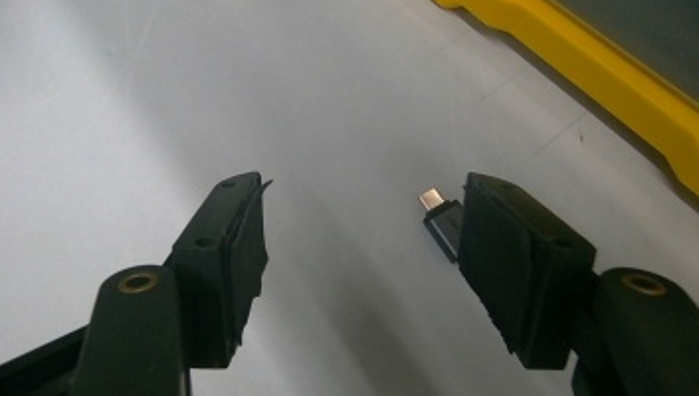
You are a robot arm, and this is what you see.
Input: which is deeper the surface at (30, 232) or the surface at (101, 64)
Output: For the surface at (30, 232) versus the surface at (101, 64), the deeper object is the surface at (101, 64).
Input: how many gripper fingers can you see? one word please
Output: two
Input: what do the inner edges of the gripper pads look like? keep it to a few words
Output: rough and jagged
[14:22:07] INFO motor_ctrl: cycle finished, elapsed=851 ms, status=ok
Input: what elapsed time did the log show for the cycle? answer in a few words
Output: 851 ms
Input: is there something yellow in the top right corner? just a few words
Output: yes, there is
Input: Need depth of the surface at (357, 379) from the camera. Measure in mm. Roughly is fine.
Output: Relative to the camera, the surface at (357, 379) sits at a depth of 137mm.
